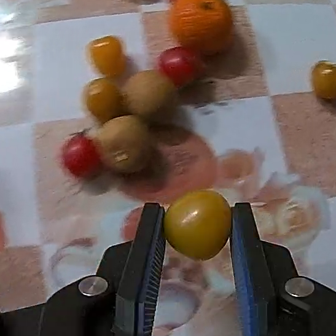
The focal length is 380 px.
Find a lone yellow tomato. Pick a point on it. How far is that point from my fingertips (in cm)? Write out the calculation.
Where the fingertips would meet: at (196, 215), depth ≈ 13.1 cm
Lone yellow tomato: at (328, 78), depth ≈ 20.2 cm
Ahead = object depth − fingertip depth = 20.2 − 13.1 = 7.1 cm
Right of the fingertips ≈ 7.3 cm
Down from the fingertips ≈ -5.6 cm
Total distance = √(ahead² + right² + down²) = √(7.1² + 7.3² + (-5.6)²) = 11.6 cm
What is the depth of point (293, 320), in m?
0.068
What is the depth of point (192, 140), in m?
0.197
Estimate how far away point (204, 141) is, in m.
0.198
